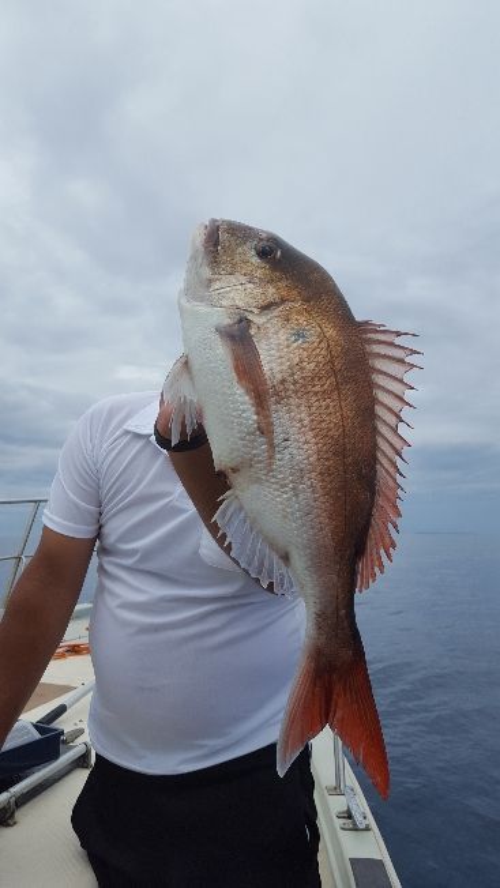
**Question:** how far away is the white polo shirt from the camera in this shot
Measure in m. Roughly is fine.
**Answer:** 1.3 m

